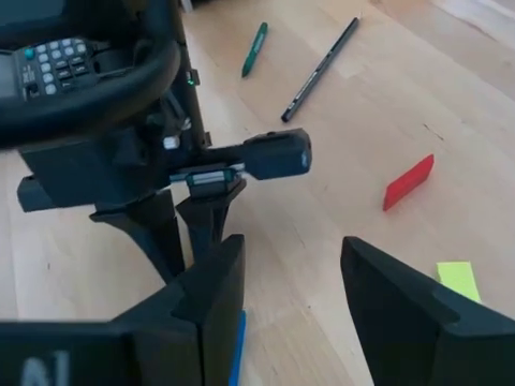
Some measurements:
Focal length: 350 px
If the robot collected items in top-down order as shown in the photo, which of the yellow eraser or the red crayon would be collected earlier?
The red crayon
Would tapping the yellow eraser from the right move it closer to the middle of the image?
Yes
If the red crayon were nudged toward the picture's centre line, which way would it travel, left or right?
Left
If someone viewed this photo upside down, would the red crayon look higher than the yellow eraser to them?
No
